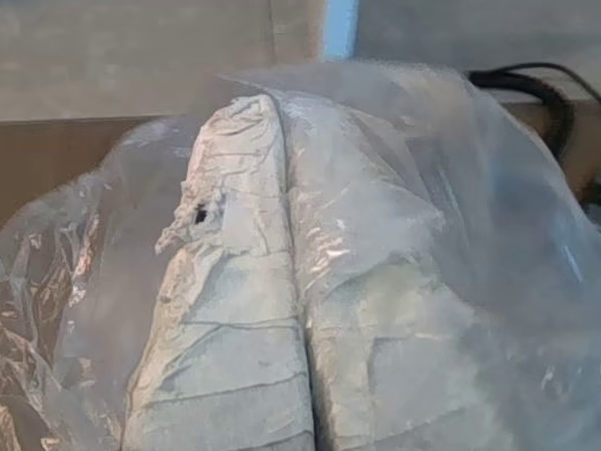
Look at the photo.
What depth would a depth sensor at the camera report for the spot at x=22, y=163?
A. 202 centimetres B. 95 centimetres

B.

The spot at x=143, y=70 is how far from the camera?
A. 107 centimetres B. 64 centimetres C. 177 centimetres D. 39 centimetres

A.

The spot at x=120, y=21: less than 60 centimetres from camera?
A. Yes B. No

B.

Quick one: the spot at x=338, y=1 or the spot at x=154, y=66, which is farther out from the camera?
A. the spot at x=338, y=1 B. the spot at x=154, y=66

B.

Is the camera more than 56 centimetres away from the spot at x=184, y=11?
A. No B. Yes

B.

